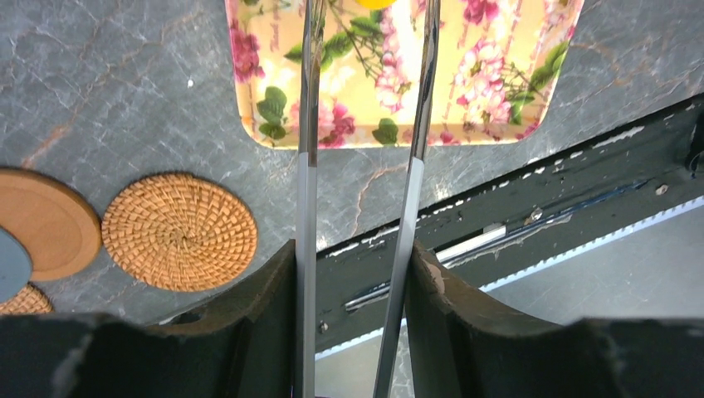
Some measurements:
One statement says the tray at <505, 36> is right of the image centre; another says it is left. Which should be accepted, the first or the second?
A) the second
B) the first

B) the first

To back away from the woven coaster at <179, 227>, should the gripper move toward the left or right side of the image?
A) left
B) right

B) right

